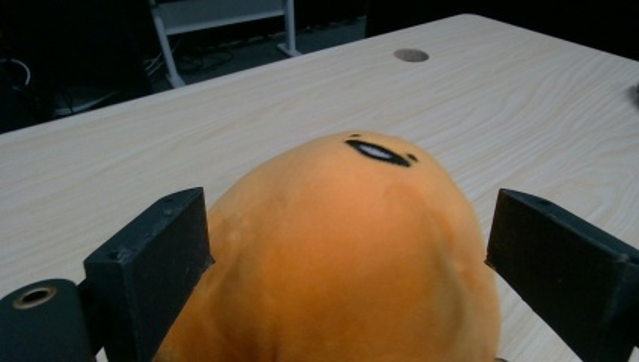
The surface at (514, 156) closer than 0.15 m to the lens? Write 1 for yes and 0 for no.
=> 0
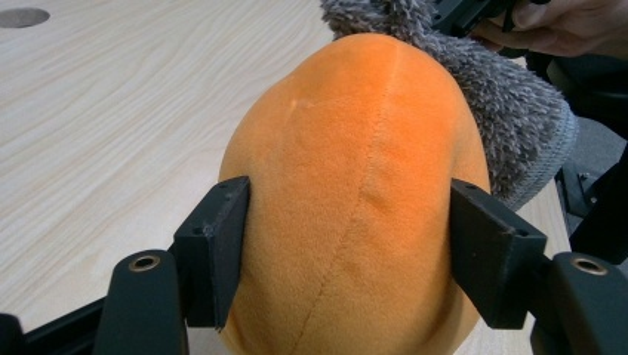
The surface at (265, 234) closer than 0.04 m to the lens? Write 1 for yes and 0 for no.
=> 0
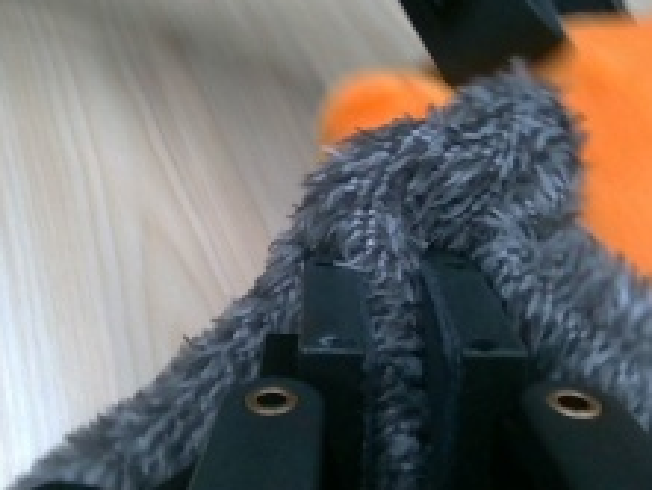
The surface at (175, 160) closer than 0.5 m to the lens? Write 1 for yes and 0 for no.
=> 1
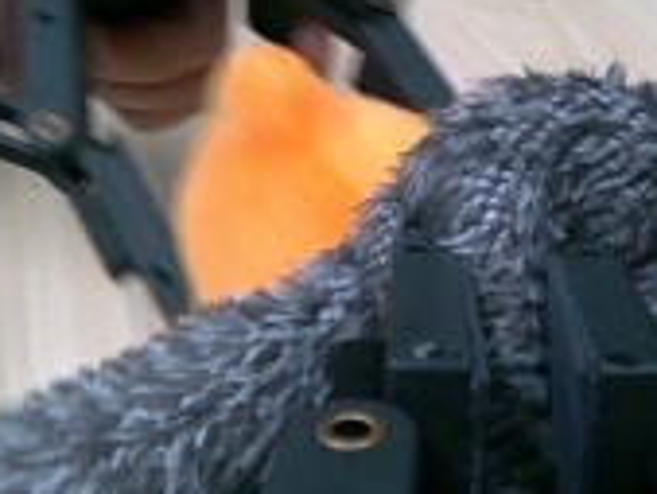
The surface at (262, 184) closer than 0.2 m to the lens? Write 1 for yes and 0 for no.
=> 1
